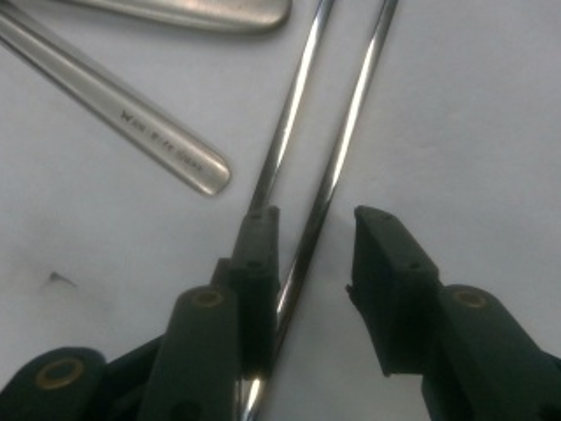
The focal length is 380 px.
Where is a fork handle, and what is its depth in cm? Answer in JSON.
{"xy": [141, 123], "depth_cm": 12.0}
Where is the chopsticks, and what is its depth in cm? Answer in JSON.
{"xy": [333, 149], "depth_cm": 12.3}
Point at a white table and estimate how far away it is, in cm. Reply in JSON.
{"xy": [526, 113], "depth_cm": 12.1}
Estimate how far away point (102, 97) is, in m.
0.12
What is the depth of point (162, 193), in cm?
12.4
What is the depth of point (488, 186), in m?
0.12
